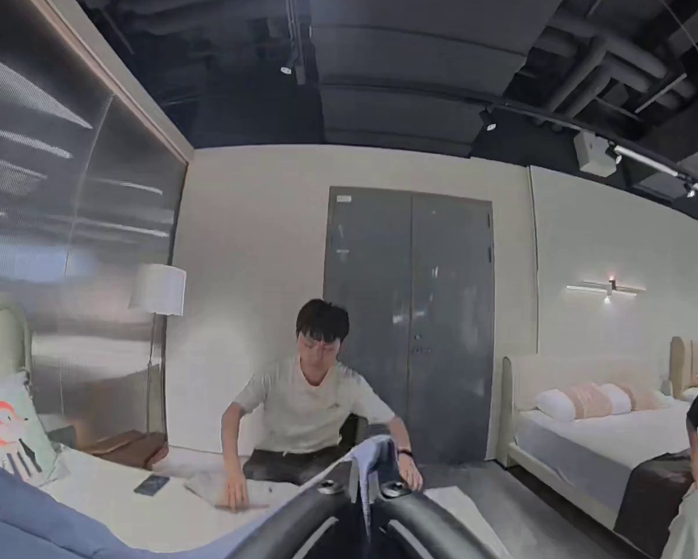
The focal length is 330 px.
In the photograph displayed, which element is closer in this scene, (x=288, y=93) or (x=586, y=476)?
(x=586, y=476)

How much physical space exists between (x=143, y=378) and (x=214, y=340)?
2.181 ft

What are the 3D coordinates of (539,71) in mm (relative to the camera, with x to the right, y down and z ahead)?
(1845, -2179, 2583)

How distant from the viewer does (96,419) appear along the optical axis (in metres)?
1.57

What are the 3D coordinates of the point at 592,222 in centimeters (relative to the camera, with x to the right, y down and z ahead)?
(246.0, -66.8, 277.5)

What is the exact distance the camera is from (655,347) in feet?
8.27

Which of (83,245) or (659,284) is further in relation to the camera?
(659,284)

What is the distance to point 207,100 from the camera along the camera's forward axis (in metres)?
3.06

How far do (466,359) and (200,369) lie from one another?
87.35 inches

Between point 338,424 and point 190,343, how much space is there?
1.78 m

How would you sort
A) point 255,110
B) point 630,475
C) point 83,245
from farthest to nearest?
1. point 255,110
2. point 83,245
3. point 630,475

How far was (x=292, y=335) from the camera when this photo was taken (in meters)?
2.59

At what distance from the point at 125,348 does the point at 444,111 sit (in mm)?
2925

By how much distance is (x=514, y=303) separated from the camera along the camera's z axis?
2649 millimetres

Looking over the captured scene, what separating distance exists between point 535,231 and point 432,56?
5.992 ft

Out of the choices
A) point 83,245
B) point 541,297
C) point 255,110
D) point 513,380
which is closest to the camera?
point 83,245

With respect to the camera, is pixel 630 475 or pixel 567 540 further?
pixel 567 540

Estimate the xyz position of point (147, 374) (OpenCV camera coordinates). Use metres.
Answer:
(-1.588, 0.686, 2.213)

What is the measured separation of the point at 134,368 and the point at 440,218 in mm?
2741

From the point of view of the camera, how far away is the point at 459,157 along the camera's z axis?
113.76 inches

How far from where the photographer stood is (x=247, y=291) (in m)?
2.65

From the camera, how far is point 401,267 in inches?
106.60

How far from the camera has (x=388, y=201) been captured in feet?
9.21
